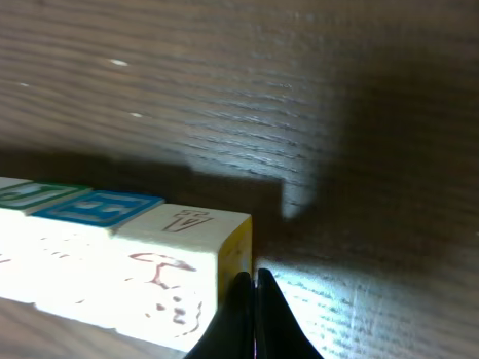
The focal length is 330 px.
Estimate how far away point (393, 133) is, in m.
0.087
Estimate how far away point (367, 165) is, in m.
0.091
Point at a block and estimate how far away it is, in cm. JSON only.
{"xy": [181, 251], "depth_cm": 7.8}
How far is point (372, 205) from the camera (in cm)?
9.3
